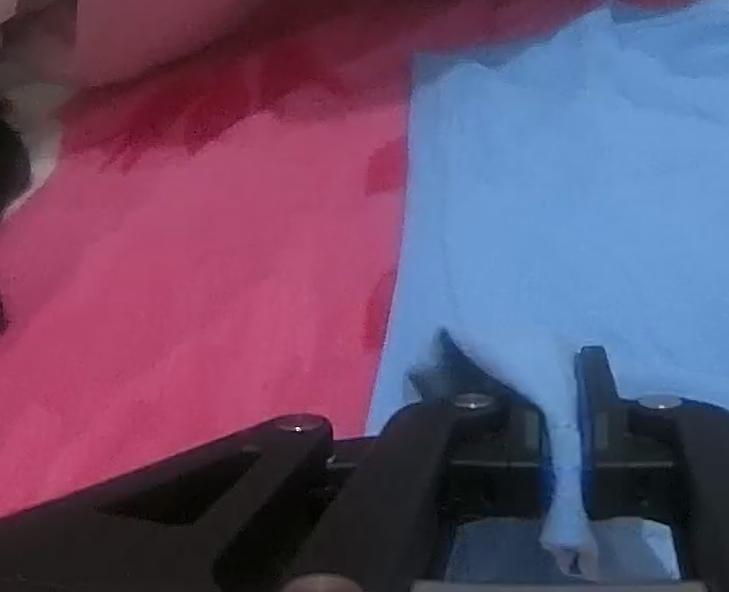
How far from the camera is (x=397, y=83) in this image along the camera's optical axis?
0.392 metres

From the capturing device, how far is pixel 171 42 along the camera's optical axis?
15.76 inches

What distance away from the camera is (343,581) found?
0.070 meters

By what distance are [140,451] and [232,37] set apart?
0.864 feet

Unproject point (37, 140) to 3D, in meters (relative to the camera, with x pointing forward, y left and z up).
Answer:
(0.417, 0.188, 0.079)

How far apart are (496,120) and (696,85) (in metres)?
0.102

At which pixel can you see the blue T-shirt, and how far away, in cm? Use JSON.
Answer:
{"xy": [659, 174], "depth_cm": 31.3}

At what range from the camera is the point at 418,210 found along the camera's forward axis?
12.61 inches

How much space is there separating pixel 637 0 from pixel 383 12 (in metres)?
0.146

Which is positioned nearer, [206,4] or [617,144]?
[617,144]

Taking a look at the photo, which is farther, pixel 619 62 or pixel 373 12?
pixel 373 12

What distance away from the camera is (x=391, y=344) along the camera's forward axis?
0.273 metres

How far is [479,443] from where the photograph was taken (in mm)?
105

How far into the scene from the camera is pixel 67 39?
39.3 cm

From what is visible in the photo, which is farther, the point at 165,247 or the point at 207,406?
the point at 165,247

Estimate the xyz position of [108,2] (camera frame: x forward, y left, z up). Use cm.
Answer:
(35.7, 13.1, 13.5)

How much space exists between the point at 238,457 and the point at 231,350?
19.6 cm

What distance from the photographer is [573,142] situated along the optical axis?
335mm
